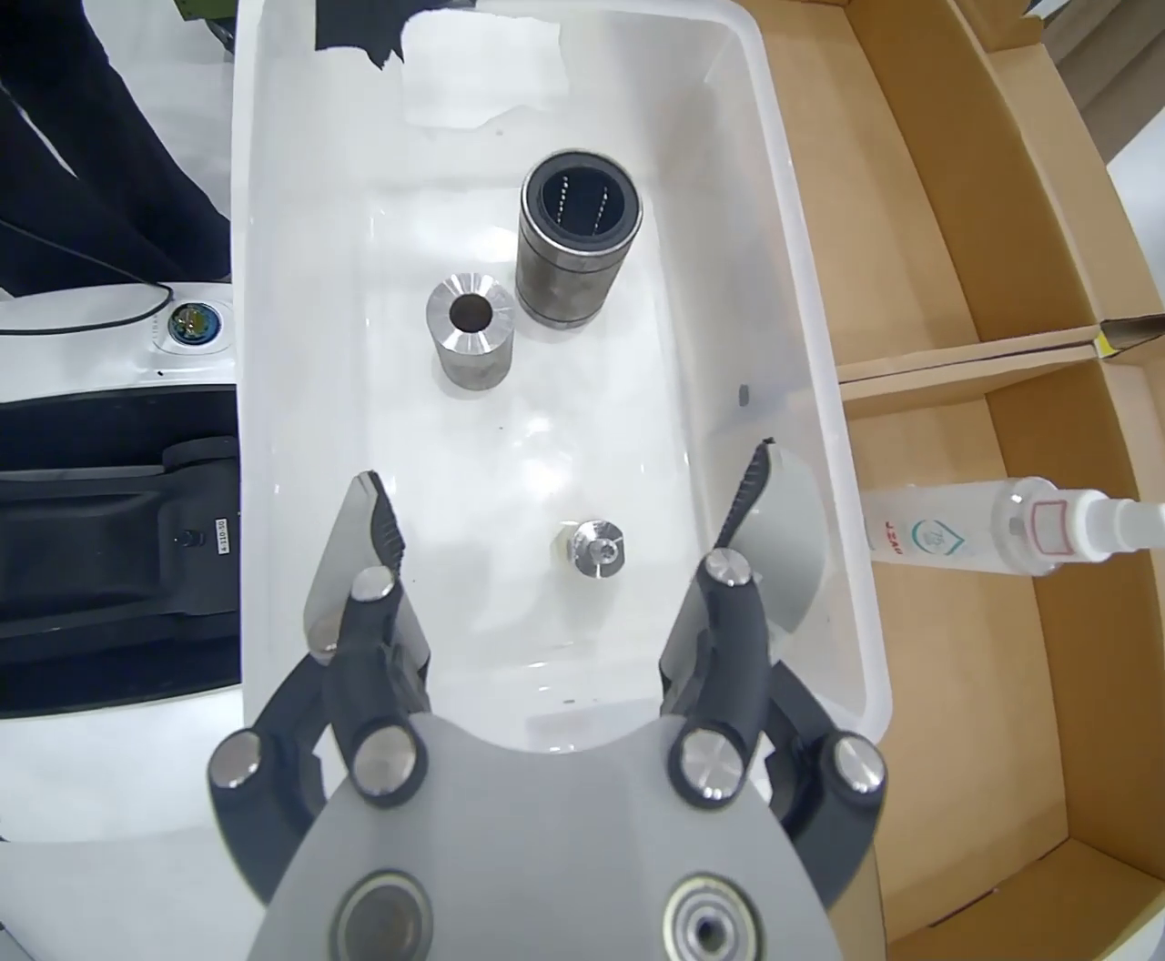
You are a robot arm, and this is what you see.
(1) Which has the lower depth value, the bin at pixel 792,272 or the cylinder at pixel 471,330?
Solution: the bin
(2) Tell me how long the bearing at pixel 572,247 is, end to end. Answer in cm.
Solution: roughly 8.1 cm
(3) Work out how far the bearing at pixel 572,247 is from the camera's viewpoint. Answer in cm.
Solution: roughly 17.6 cm
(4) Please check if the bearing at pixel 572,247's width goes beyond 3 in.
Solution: nope
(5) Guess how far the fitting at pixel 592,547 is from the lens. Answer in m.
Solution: roughly 0.195 m
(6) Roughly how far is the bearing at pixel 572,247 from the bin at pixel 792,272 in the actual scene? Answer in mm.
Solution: roughly 86 mm
